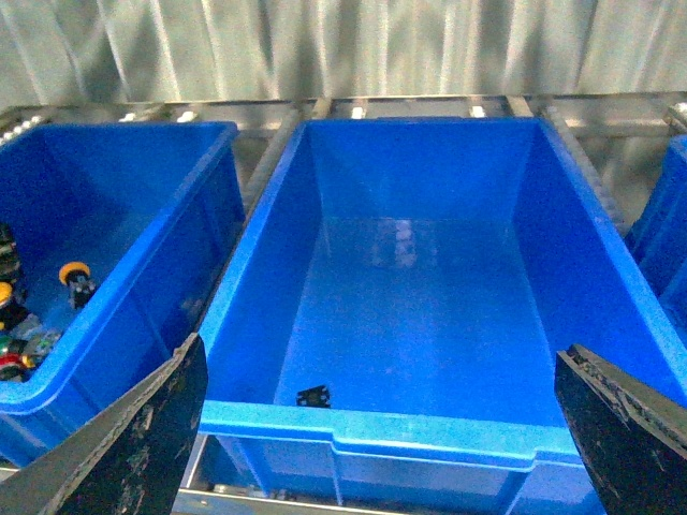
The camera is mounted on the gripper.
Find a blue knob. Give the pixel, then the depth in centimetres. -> not in the image
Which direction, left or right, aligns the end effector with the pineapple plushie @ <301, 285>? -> not visible
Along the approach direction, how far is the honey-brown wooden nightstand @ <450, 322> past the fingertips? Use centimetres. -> not in frame
